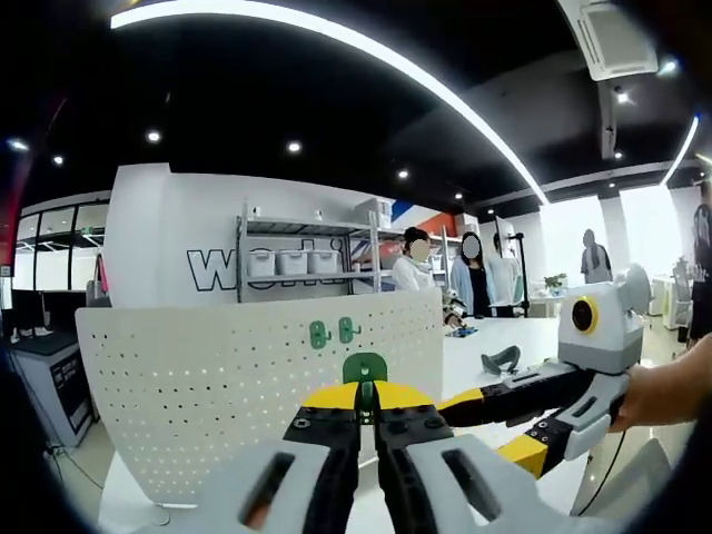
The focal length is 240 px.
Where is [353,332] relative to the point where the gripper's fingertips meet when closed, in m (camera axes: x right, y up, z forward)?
(-0.012, -0.050, 0.264)

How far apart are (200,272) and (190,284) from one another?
7.05 inches

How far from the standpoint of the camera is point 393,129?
8.339ft

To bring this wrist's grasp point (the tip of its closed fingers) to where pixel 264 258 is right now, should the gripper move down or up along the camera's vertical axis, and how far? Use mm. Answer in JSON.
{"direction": "up", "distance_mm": 181}

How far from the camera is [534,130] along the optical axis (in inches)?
82.92

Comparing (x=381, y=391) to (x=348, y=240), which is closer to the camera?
(x=381, y=391)

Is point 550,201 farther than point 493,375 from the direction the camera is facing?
Yes

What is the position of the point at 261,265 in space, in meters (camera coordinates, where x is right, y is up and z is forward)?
(-0.932, 0.068, 2.059)

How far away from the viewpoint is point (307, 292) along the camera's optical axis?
113.43 inches

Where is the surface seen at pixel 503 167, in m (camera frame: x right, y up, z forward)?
(2.542, 1.889, 3.363)

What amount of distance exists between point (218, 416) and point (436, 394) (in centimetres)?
49.1

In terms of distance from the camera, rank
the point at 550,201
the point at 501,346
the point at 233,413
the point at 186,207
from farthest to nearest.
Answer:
the point at 550,201, the point at 186,207, the point at 501,346, the point at 233,413

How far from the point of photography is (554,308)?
127.43 inches

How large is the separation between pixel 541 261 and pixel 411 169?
3577mm

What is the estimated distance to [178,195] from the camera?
77.64 inches

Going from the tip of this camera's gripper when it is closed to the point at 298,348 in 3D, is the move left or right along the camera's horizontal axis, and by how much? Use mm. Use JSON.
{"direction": "left", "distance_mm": 92}

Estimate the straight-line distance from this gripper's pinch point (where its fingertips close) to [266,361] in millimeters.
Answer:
234

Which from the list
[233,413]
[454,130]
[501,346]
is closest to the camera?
[233,413]

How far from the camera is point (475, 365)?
87.6cm

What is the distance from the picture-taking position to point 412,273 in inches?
88.30

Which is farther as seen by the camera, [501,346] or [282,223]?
[282,223]

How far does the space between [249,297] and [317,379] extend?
2.417m

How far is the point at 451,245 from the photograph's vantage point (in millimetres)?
4276

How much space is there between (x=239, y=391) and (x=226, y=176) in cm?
287.5

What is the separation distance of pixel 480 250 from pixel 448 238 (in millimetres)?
1711

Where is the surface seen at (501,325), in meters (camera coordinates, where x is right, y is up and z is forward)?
(1.034, -0.392, 1.498)

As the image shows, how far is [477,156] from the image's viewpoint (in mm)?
3104
